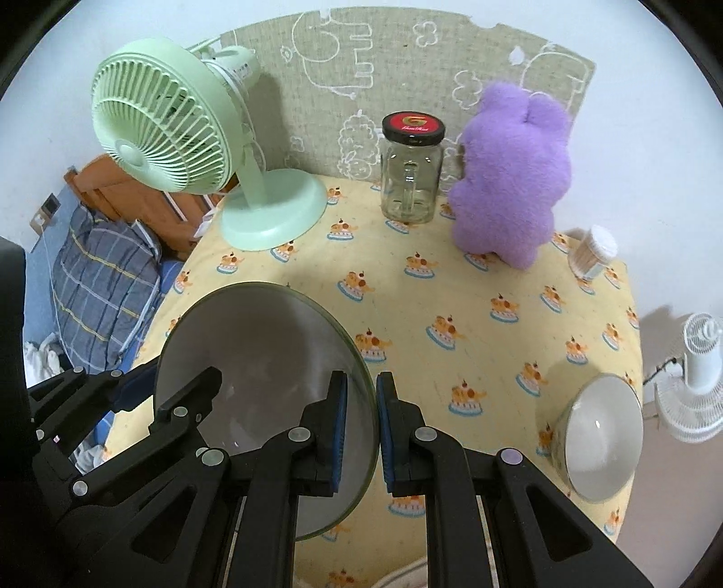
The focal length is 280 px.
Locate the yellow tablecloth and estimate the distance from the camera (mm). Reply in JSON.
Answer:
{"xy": [475, 298], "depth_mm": 308}

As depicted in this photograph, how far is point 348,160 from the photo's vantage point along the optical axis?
39.8 cm

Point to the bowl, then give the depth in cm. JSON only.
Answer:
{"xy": [267, 388], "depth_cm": 15.1}

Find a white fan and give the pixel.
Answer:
[696,375]

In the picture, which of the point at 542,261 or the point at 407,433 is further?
the point at 542,261

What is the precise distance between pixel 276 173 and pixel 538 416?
1.657 feet

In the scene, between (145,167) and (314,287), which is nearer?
(145,167)

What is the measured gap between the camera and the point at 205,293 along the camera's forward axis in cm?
33.6

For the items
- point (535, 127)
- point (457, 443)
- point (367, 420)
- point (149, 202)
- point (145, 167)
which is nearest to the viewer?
point (457, 443)

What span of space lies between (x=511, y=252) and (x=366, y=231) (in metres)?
0.19

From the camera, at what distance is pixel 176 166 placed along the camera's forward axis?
18.7 cm

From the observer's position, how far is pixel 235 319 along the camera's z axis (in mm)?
135

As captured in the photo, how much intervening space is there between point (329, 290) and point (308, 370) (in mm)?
194

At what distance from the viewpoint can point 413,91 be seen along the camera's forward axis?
10.46 inches

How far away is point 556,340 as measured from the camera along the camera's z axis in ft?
0.91

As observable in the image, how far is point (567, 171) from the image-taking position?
8.48 inches

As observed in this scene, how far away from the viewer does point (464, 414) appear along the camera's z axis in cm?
25.1

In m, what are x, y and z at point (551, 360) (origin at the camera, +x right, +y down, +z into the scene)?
(0.225, 0.059, 0.266)

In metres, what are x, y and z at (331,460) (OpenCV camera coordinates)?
(-0.008, 0.043, 0.071)

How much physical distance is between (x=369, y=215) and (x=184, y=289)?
28.5 cm
